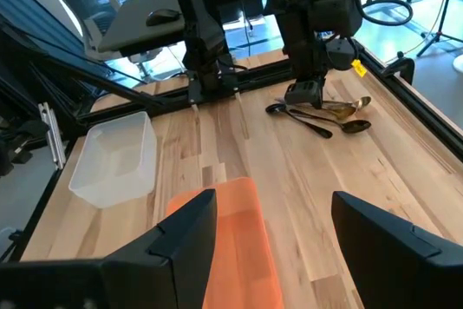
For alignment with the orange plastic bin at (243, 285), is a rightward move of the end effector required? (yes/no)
no
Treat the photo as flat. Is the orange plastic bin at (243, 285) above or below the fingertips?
In the photo, the orange plastic bin at (243, 285) is below the fingertips.
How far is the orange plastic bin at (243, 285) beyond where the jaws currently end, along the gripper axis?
The axial distance from the jaws to the orange plastic bin at (243, 285) is 17.9 cm.
